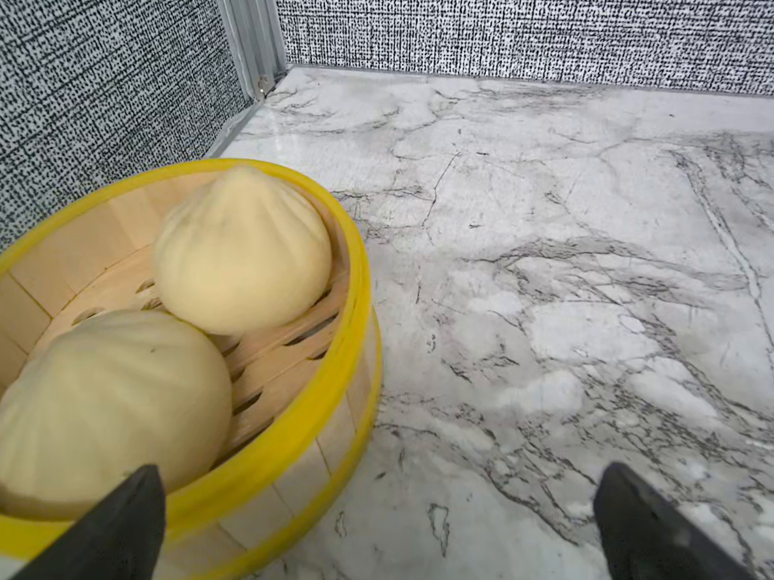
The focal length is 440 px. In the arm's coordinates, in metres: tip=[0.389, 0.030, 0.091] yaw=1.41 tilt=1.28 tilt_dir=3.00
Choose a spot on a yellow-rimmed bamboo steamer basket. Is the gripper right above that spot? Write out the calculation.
Yellow-rimmed bamboo steamer basket: at (359, 273)
Where the gripper would land: (384, 578)
Offset right in the image: about -0.006 m
Offset up in the image: about 0.072 m
Image right, in the arm's axes = (cos(yaw), sin(yaw)) = (cos(1.41), sin(1.41)) = (0.160, 0.987)
Image up, in the arm's axes = (-sin(yaw), cos(yaw)) = (-0.987, 0.160)
Move = offset right * image right + offset up * image up = -0.006 * (0.160, 0.987) + 0.072 * (-0.987, 0.160) = (-0.072, 0.006) m
Target = tip + move = (0.389, 0.030) + (-0.072, 0.006) = (0.317, 0.036) m
Distance to move = sqrt((-0.072)^2 + 0.006^2) = 0.072 m
Lined up (within 0.02 m)? 0.072 >= 0.02, so no
